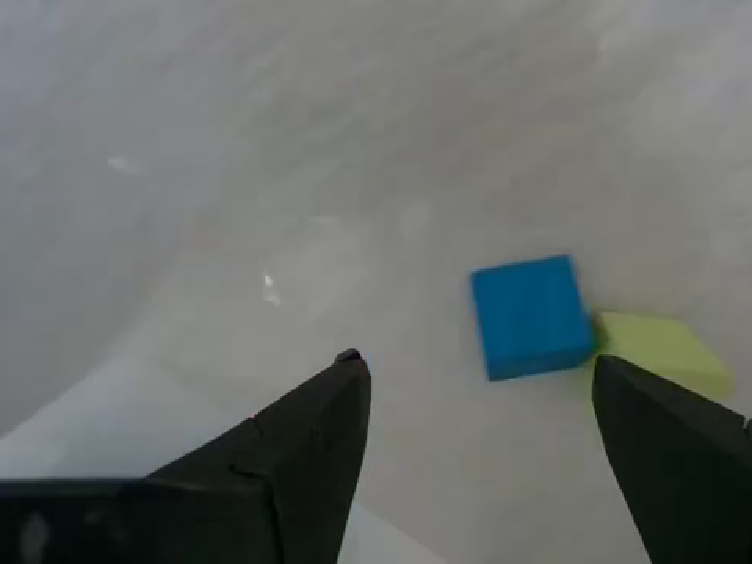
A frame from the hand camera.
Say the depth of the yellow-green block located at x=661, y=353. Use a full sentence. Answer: The distance between the camera and the yellow-green block located at x=661, y=353 comes out to 141 millimetres.
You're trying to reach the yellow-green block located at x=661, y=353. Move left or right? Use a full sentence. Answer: The yellow-green block located at x=661, y=353 is positioned to the gripper's right.
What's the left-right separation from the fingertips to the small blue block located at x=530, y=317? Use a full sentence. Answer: In the left-right direction, the small blue block located at x=530, y=317 is displaced from the claw by 15 millimetres to the right.
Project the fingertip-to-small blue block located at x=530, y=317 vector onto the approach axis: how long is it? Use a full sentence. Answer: For the fingertips to be even with the small blue block located at x=530, y=317, the arm must advance 33 millimetres.
